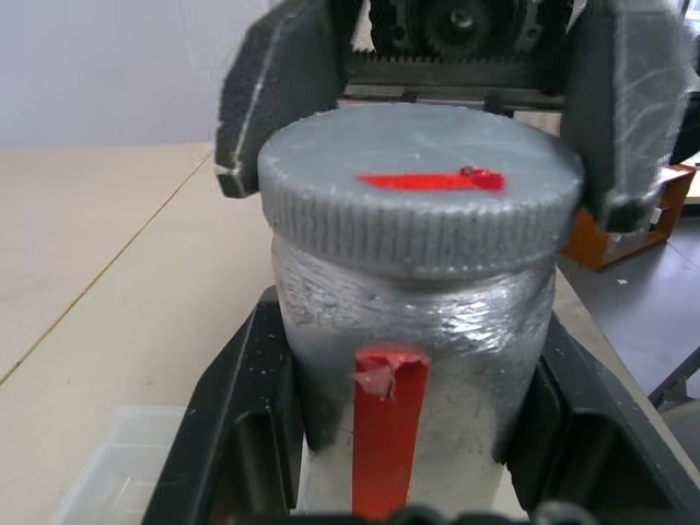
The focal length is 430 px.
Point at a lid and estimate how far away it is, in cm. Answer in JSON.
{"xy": [421, 186], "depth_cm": 5.3}
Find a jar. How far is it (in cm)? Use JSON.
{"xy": [421, 329], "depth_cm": 5.6}
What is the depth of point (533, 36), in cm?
9.5
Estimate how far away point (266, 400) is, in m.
0.06
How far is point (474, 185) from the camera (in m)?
0.05
